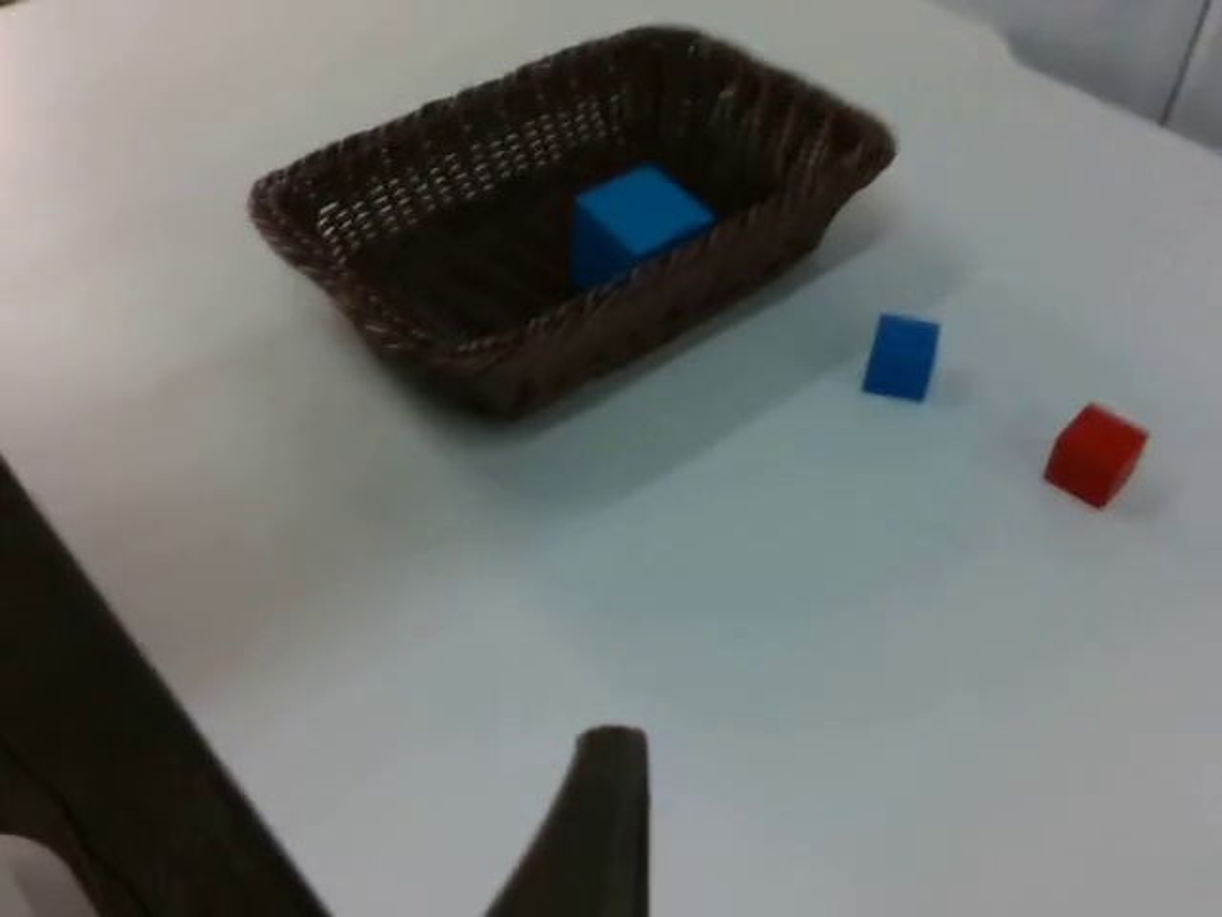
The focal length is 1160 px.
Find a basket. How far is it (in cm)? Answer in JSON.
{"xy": [476, 363], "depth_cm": 48.2}
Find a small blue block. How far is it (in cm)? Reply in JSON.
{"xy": [898, 360], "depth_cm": 55.1}
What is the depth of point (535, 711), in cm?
44.4
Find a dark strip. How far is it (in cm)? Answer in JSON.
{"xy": [79, 767], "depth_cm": 122.5}
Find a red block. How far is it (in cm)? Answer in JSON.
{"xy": [1095, 455], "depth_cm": 50.6}
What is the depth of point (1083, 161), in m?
0.712
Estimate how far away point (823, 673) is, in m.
0.457
